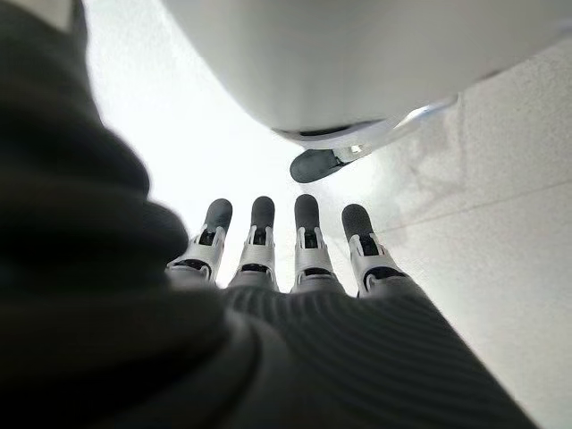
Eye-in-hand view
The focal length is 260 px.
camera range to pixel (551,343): 52.0 centimeters
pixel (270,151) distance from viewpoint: 55.9 centimeters
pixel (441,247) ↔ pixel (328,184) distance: 26.1 centimeters
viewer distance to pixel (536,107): 45.4 centimeters
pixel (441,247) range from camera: 54.3 centimeters
